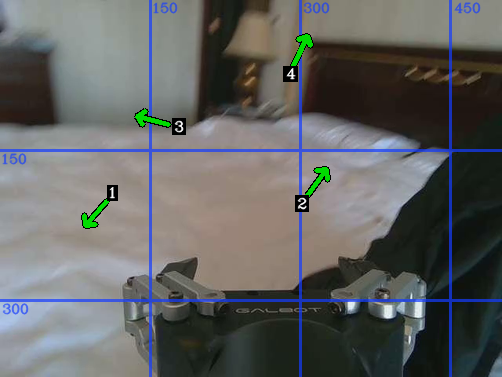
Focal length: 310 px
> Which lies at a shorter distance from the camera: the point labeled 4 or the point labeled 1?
That's the point labeled 1.
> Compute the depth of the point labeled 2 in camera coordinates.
Roughly 117 cm from the viewpoint.
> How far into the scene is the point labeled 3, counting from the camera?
It's roughly 346 cm from the lens.
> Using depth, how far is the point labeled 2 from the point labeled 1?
The distance is about 83 cm.
